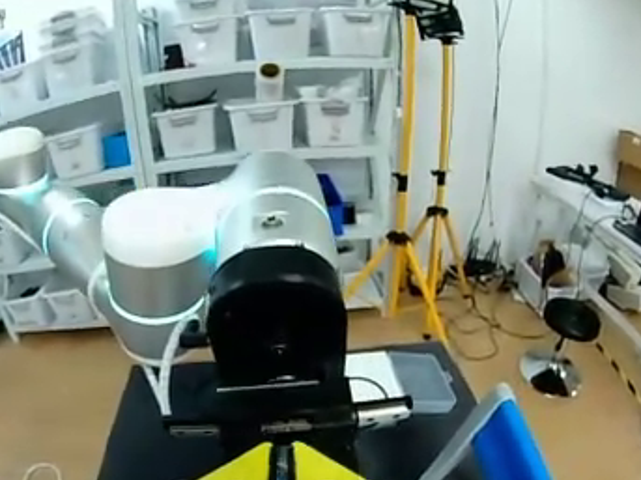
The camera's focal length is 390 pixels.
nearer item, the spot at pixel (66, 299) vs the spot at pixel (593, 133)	the spot at pixel (66, 299)
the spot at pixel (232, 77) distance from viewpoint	195 cm
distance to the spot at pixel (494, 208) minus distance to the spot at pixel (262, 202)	231 cm
